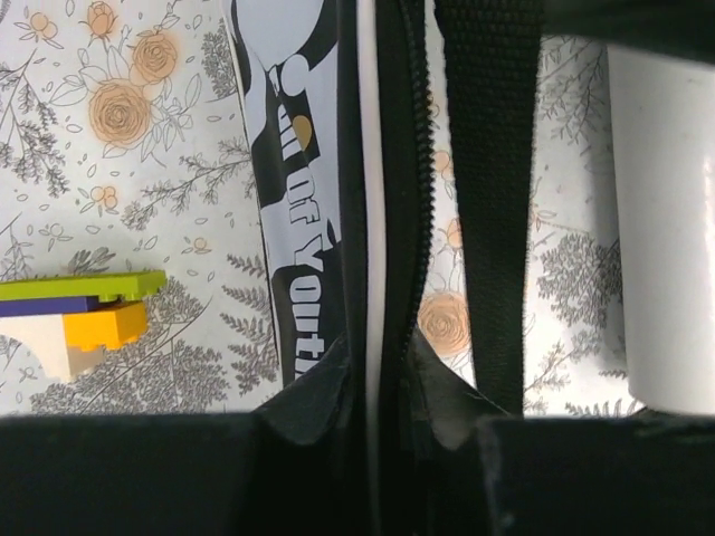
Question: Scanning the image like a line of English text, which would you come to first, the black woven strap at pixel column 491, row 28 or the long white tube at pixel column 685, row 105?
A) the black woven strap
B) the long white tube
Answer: A

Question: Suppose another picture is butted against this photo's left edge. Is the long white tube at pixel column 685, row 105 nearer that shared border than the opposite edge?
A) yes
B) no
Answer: B

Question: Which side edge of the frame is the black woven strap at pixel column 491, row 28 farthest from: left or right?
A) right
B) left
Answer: B

